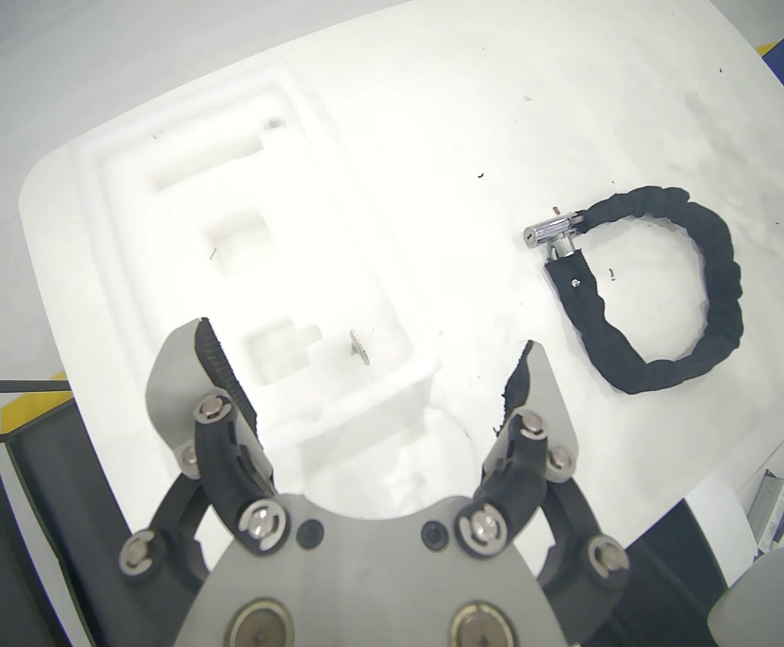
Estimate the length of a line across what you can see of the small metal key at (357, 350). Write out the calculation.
Physical span ≈ 2.5 cm
Endpoints: (349, 336), (366, 365)
Apparent span = √((366 - 349)² + (365 - 336)²) = 34 px
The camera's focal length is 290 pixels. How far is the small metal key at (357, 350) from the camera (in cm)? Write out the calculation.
Distance from the camera = focal length · physical span / apparent span = 290 · 2.5 / 34 = 21.3 cm
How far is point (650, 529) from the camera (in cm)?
26.0
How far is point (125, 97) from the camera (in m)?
0.30
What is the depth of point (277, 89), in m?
0.25
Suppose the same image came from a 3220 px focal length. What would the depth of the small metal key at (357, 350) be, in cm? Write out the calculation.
Distance from the camera = focal length · physical span / apparent span = 3220 · 2.5 / 34 = 236.8 cm
